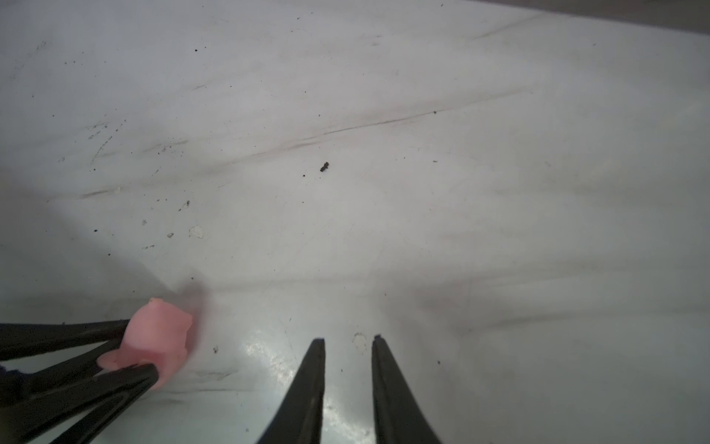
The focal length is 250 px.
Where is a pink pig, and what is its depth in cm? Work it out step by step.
Location: (159, 326)
Edges: (127, 326), (179, 368)
Apparent size = sqrt((179 - 127)**2 + (368 - 326)**2) = 67 px
Actual size ~ 3.8 cm
Depth = focal length * actual size / apparent size = 250 * 3.8 / 67 = 14.2 cm
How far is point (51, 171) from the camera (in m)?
0.238
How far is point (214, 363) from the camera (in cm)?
15.6
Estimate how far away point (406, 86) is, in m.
0.180
